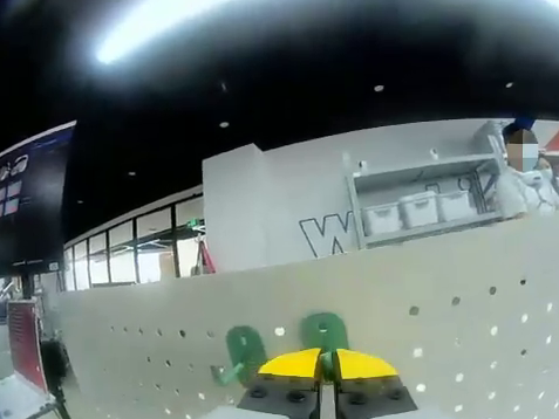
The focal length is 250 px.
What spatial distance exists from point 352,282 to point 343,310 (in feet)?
0.05

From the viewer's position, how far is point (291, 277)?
0.443 ft

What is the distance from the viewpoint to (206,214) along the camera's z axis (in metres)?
2.92

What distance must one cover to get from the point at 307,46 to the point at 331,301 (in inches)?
82.89

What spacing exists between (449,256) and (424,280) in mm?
20

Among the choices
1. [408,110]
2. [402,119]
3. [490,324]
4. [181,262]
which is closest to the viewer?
[490,324]

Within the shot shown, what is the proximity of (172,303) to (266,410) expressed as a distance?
12.9cm

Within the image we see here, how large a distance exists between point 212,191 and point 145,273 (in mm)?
2350

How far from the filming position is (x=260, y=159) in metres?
2.98

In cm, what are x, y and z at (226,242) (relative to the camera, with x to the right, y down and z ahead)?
(-60.5, 36.7, 276.5)

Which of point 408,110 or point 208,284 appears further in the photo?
point 408,110

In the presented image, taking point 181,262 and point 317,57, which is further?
point 181,262

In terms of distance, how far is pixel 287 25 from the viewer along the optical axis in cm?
150.1

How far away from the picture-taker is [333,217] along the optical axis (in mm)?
2603

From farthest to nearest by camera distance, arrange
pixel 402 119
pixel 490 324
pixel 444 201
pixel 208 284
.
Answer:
pixel 402 119 > pixel 444 201 > pixel 208 284 > pixel 490 324

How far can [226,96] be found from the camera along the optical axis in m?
2.20

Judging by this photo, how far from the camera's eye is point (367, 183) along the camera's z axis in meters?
2.18

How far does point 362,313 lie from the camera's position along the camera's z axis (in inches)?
4.70

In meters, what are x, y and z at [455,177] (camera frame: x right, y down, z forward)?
(1.899, -0.407, 2.219)

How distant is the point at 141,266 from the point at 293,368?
191.12 inches

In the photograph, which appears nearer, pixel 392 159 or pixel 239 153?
pixel 392 159

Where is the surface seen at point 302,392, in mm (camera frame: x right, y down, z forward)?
(5, 57, 62)

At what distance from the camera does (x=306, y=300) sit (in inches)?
5.13
